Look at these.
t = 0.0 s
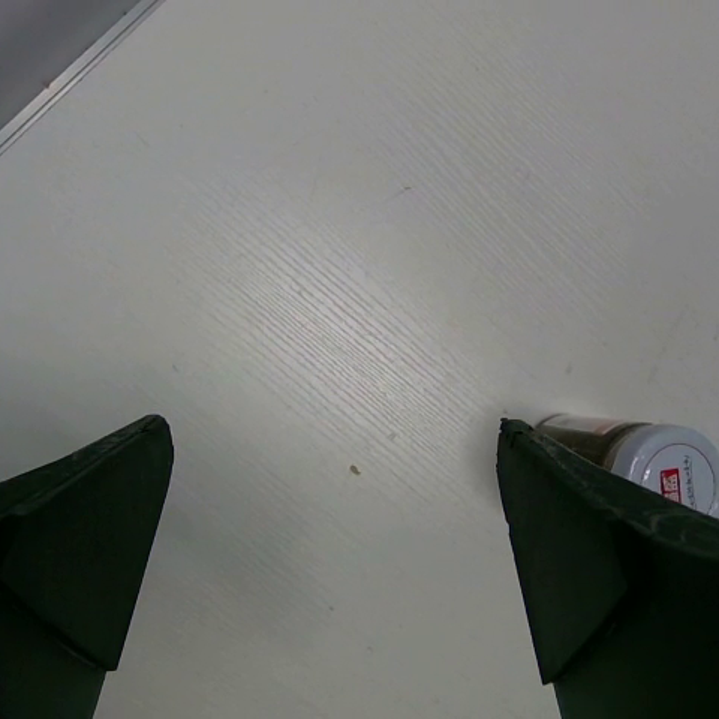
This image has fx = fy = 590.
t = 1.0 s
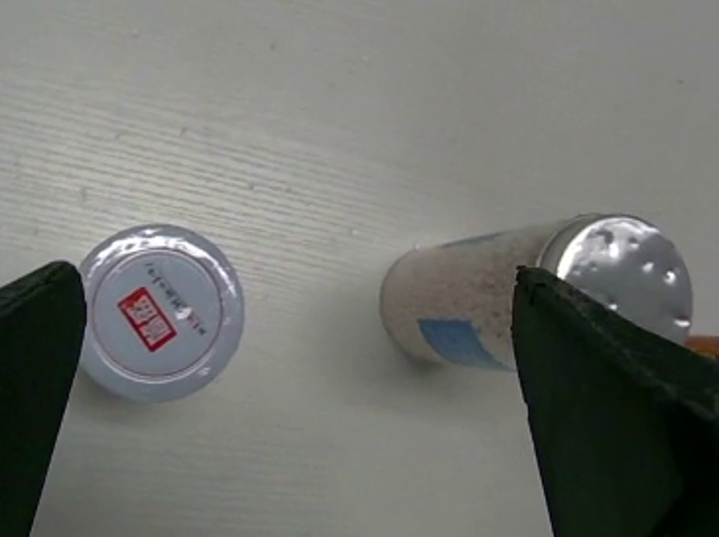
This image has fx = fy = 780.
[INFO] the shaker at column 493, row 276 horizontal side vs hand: right
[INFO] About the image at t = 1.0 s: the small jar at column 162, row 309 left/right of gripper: left
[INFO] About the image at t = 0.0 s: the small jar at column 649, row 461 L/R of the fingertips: right
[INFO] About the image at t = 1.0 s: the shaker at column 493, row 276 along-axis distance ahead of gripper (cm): 8.1
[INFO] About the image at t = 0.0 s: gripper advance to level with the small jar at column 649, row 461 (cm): 6.0
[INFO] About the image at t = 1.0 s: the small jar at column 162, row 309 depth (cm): 26.7
